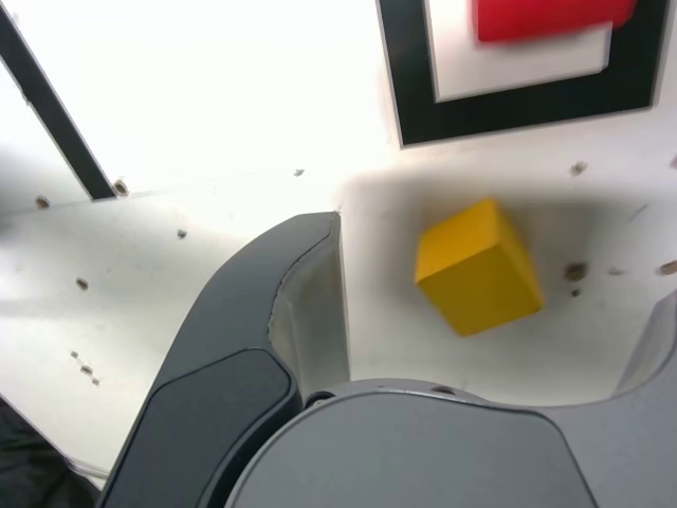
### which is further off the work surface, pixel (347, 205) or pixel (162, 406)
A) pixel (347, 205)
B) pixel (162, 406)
B

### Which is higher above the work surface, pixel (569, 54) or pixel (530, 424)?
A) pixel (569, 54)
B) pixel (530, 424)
B

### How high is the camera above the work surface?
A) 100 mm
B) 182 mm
B

